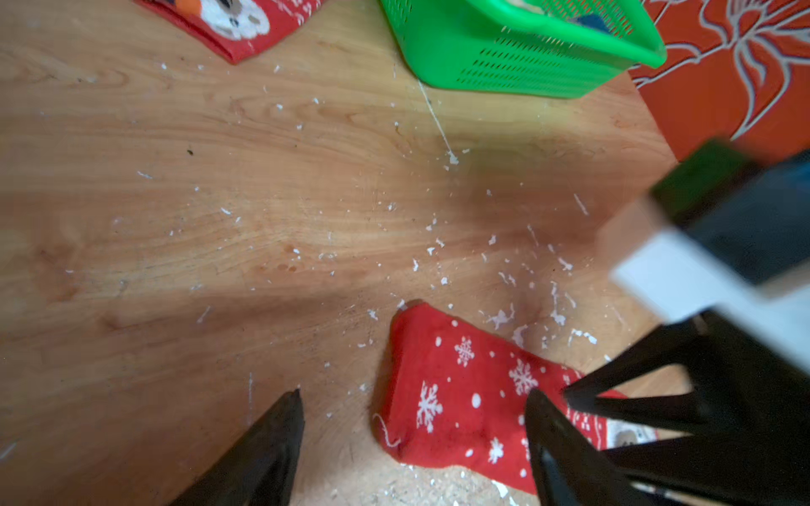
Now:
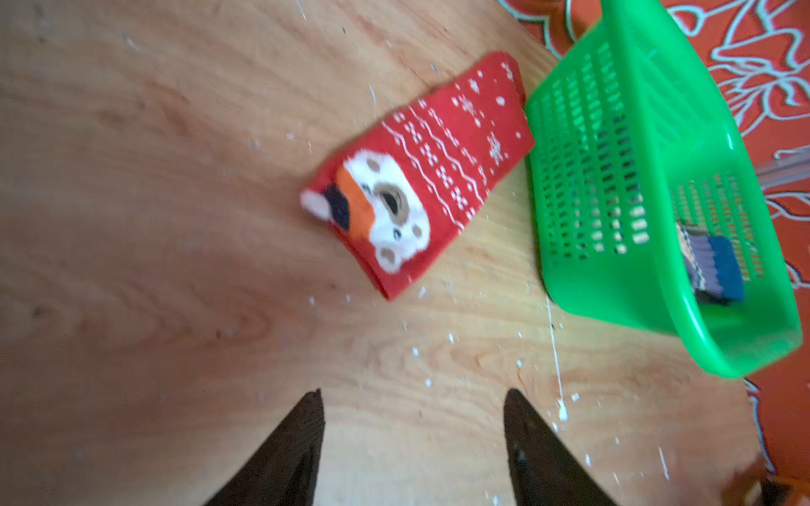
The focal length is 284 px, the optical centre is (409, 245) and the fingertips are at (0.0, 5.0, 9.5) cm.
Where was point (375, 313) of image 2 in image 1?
[230, 78]
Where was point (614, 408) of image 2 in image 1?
[514, 162]
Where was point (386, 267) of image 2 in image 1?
[222, 34]
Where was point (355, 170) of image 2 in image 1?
out of view
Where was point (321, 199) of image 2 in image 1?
out of view
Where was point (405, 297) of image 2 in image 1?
[259, 70]
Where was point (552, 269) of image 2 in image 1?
[407, 46]
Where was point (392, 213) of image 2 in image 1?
[225, 7]
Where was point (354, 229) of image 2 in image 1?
[181, 6]
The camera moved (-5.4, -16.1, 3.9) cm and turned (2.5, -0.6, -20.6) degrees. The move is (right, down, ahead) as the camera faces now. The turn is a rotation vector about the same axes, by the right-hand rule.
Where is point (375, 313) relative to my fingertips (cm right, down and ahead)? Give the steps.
In image 1: (230, 78)
Lens distortion: small
Without the rotation = (230, 78) rotated by (-2.5, 0.6, 20.6) degrees = (305, 45)
Parallax in y = 45 - 313 = -268 px
Pixels from centre = 45 - 245 = -200 px
Depth = (focal length × move down - pixels from centre × move ahead) / parallax = (284 × (-16.1) - (-200) × 3.9) / (-268) = (-4572.4 - (-780)) / (-268) = -3792.4 / (-268) = 14.2 cm
Right of the camera ≈ -1.7 cm
Down from the camera ≈ 3.2 cm
Offset = (right, down, depth) - fingertips = (-1.7, 3.2, 14.2) - (0.0, 5.0, 9.5) = (-1.7, -1.8, 4.7) cm
Between the fingers? no
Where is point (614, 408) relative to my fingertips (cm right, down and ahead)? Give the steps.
In image 1: (514, 162)
Lens distortion: small, but non-square pixels can throw off triangulation
Estimated depth ≈ 25.4 cm
Right of the camera ≈ 18.3 cm
Down from the camera ≈ 13.7 cm
Offset = (right, down, depth) - fingertips = (18.3, 13.7, 25.4) - (0.0, 5.0, 9.5) = (18.3, 8.7, 15.9) cm
Between the fingers? no
